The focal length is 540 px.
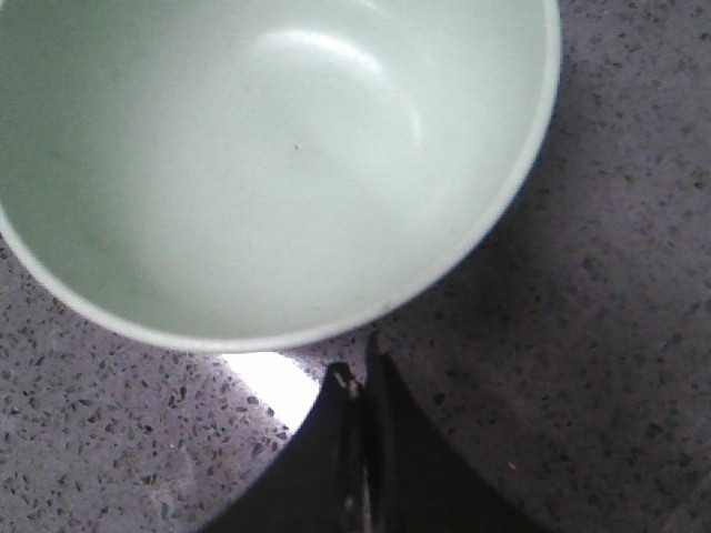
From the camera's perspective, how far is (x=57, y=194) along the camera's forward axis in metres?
0.13

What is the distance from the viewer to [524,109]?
111 millimetres

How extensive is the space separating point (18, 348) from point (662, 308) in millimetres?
185

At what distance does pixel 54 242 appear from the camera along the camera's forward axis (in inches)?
4.67

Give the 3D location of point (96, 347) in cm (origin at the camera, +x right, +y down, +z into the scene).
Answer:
(-7.8, 2.8, 16.3)

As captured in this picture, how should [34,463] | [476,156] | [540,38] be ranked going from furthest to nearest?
[34,463] → [476,156] → [540,38]

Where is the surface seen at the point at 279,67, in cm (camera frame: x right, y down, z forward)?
(-2.5, -5.8, 16.9)

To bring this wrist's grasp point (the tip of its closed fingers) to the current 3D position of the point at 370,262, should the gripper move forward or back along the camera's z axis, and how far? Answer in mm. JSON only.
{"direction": "forward", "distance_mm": 29}

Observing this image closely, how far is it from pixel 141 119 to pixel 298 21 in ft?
0.18

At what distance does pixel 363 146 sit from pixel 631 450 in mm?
108

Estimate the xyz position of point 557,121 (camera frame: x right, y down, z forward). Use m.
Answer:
(0.058, -0.039, 0.160)

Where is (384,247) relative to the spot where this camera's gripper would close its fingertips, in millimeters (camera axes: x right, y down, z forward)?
(6, -34, 32)

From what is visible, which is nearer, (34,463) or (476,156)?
(476,156)

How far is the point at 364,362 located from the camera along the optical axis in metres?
0.15

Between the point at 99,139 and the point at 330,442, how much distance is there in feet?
0.36

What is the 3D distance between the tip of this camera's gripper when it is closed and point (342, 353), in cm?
3.6

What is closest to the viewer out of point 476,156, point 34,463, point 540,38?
point 540,38

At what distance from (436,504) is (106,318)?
7.3 centimetres

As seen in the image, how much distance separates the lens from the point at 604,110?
0.16m

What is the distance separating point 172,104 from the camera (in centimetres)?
16.5

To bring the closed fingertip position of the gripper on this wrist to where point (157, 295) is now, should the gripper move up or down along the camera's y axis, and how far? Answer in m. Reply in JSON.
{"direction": "up", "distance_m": 0.022}

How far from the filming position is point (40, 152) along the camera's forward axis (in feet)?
0.42

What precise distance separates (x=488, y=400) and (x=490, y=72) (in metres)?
0.08

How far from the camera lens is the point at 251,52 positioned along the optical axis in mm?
170

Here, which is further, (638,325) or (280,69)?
(280,69)

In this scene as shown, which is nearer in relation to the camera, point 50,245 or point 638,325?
point 50,245

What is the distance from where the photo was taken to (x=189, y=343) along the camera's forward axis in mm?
103
